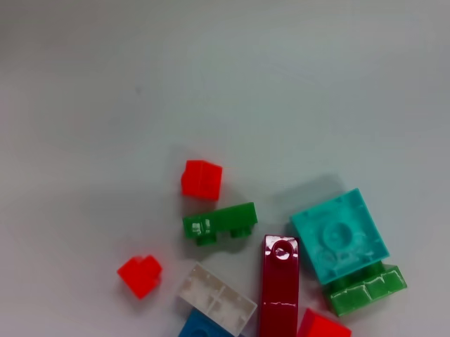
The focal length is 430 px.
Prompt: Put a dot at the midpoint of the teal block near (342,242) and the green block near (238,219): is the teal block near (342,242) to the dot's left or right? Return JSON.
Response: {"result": "right"}

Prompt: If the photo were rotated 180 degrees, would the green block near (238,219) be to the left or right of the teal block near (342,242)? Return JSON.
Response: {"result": "right"}

